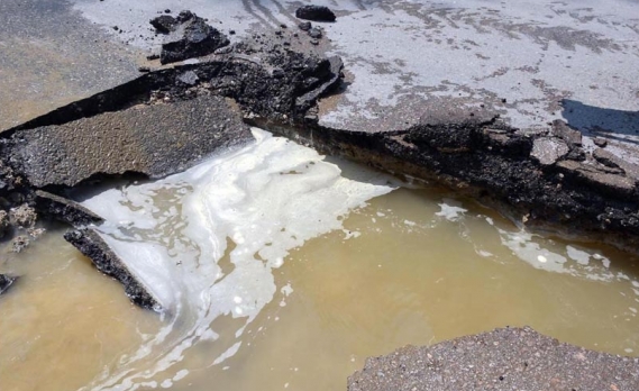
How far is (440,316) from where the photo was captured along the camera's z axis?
307 centimetres

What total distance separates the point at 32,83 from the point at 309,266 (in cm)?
235

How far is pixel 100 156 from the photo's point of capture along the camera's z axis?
3.74m

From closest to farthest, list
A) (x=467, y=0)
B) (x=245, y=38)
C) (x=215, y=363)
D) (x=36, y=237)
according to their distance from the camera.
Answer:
(x=215, y=363)
(x=36, y=237)
(x=245, y=38)
(x=467, y=0)

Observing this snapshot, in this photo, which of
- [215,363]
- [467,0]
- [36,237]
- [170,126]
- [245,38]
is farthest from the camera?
[467,0]

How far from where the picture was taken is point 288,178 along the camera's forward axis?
3.90 metres

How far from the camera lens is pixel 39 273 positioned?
325cm

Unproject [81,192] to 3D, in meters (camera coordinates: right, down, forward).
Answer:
(-1.37, -0.02, 3.65)

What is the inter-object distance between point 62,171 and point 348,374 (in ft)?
6.61

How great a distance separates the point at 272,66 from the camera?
4.40 m

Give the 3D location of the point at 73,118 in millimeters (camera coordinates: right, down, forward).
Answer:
(-1559, -488, 4019)

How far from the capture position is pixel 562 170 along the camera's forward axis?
3.44 m

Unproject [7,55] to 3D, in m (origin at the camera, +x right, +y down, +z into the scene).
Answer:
(-2.28, -1.02, 4.64)

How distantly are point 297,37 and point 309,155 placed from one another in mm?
1363

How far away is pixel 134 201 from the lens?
3.68 m

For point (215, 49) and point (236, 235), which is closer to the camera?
point (236, 235)

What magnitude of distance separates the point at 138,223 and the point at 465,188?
6.20 ft

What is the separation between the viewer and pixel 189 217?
3610 mm

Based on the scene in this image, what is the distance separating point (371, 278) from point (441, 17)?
320 cm

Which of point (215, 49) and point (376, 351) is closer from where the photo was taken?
point (376, 351)

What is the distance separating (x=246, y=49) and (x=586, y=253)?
2.72 metres

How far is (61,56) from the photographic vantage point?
4.62 meters
